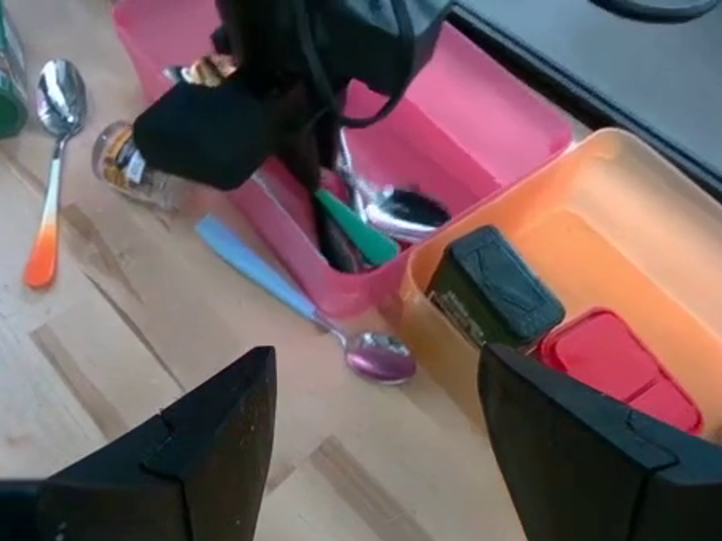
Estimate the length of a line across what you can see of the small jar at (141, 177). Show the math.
Actual size ≈ 6.1 cm
Edges: (98, 136), (175, 209)
Apparent size = √((175 - 98)² + (209 - 136)²) = 106 px
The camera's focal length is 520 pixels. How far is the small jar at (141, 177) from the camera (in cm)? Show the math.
Distance from the camera = focal length × actual size / apparent size = 520 × 6.1 / 106 = 29.9 cm
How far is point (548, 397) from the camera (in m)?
0.084
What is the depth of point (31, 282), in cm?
29.9
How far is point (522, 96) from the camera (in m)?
0.348
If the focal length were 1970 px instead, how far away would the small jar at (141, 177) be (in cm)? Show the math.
Distance from the camera = focal length × actual size / apparent size = 1970 × 6.1 / 106 = 113.4 cm
